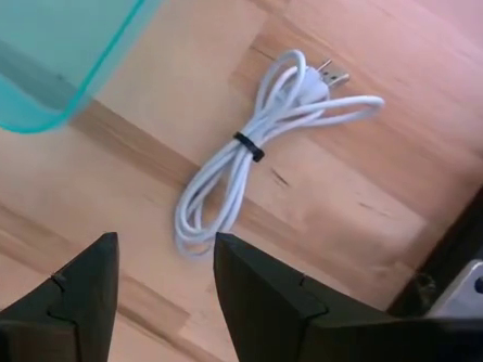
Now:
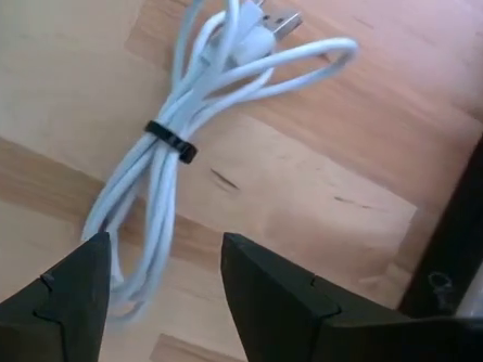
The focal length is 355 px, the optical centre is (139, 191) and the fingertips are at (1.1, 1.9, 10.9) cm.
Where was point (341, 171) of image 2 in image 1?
[367, 184]
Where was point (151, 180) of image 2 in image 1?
[231, 170]
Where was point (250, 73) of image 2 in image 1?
[308, 110]
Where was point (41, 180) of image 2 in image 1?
[161, 160]
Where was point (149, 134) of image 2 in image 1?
[236, 140]
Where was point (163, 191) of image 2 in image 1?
[238, 179]
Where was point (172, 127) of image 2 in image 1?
[251, 137]
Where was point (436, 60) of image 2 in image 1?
[458, 114]
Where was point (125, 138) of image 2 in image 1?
[220, 140]
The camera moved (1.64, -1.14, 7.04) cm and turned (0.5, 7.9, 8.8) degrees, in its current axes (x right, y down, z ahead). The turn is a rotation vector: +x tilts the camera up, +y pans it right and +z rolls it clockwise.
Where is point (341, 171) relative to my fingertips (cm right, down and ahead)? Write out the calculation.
Same point in image 1: (367, 184)
Lens distortion: small
With the camera's turn undone = (367, 184) rotated by (-0.5, -7.9, -8.8) degrees = (300, 159)
Parallax in x = 300 - 341 = -41 px
Pixels from centre = 300 - 139 = 161 px
Depth = (focal length * move right - pixels from centre * move ahead) / parallax = (355 * 1.64 - 161 * 7.04) / (-41) = (582.2 - 1133.44) / (-41) = -551.24 / (-41) = 13.4 cm
Right of the camera = (x - centre x) * depth / focal length = (341 - 139) * 13.4 / 355 = 7.6 cm
Down from the camera = (y - centre y) * depth / focal length = (171 - 191) * 13.4 / 355 = -0.8 cm
From the fingertips = (right, down, depth) - fingertips = (7.6, -0.8, 13.4) - (1.1, 1.9, 10.9) = (6.5, -2.7, 2.5) cm
Between the fingers? no
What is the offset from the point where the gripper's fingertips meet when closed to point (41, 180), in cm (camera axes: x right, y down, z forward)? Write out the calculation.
Same point in image 1: (161, 160)
Lens distortion: small
With the camera's turn undone = (161, 160) rotated by (-0.5, -7.9, -8.8) degrees = (107, 164)
Parallax in x = 107 - 41 = 66 px
Pixels from centre = 107 - 139 = -32 px
Depth = (focal length * move right - pixels from centre * move ahead) / parallax = (355 * 1.64 - (-32) * 7.04) / 66 = (582.2 - (-225.28)) / 66 = 807.48 / 66 = 12.2 cm
Right of the camera = (x - centre x) * depth / focal length = (41 - 139) * 12.2 / 355 = -3.4 cm
Down from the camera = (y - centre y) * depth / focal length = (180 - 191) * 12.2 / 355 = -0.4 cm
From the fingertips = (right, down, depth) - fingertips = (-3.4, -0.4, 12.2) - (1.1, 1.9, 10.9) = (-4.5, -2.3, 1.3) cm
Between the fingers? no
